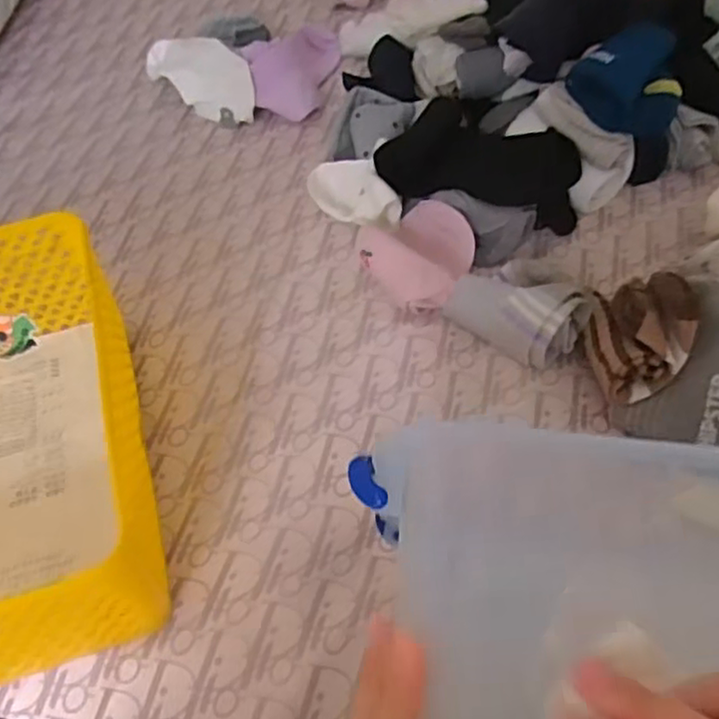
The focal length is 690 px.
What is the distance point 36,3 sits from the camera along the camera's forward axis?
0.813 m

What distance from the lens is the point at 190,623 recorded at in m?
0.424

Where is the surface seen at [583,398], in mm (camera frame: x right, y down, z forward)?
(162, 28, 499)

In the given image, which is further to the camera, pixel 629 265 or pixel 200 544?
pixel 629 265

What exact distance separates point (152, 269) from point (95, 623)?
30.9 cm

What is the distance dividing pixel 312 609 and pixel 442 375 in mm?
191

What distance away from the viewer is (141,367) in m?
0.542

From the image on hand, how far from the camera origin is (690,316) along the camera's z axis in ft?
1.415

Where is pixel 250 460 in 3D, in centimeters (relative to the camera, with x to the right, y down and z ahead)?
(-7.7, 7.2, 48.7)

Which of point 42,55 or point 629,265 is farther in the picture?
point 42,55

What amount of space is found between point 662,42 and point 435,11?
20.5 cm

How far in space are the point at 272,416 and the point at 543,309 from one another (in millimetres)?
209

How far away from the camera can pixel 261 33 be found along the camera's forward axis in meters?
0.725

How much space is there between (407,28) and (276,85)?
134mm

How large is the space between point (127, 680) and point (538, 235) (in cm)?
44.6

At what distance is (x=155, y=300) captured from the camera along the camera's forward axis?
573 mm

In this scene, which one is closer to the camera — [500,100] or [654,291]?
[654,291]

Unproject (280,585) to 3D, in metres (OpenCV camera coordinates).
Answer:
(-0.050, 0.143, 0.435)

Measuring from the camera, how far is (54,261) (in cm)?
51.0

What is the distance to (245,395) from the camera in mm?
515

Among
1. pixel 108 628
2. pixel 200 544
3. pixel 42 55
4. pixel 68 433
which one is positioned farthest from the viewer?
pixel 42 55

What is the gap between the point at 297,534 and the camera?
459 mm

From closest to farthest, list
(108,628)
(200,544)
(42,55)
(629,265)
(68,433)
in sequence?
1. (108,628)
2. (200,544)
3. (68,433)
4. (629,265)
5. (42,55)
